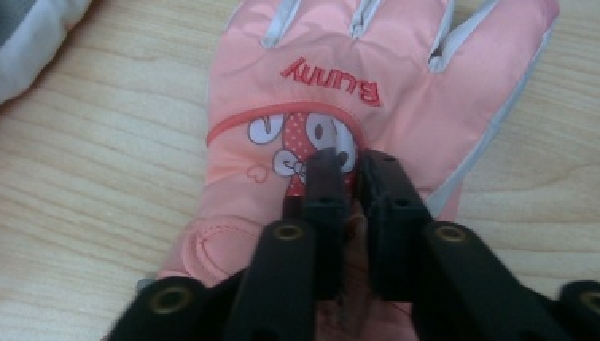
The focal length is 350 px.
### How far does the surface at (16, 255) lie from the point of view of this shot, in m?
0.129 m

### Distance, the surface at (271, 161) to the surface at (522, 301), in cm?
7.0 cm

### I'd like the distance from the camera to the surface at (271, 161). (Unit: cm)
10.2 cm

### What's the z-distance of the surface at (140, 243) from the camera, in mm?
130 mm

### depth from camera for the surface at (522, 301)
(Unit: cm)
5.1 cm

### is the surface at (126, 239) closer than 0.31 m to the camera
yes

